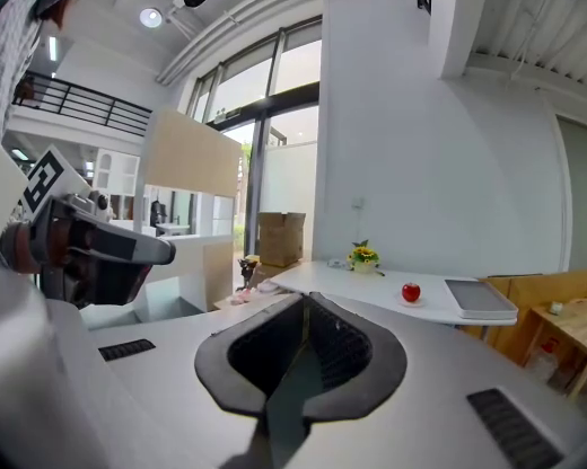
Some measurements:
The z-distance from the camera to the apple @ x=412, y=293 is 62.1 cm.
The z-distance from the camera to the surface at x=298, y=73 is 179.7 cm.
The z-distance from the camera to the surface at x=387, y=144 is 111.9 cm.
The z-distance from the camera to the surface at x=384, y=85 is 104.0 cm.
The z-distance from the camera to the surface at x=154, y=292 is 177.9 cm.
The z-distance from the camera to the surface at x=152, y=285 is 186.6 cm.
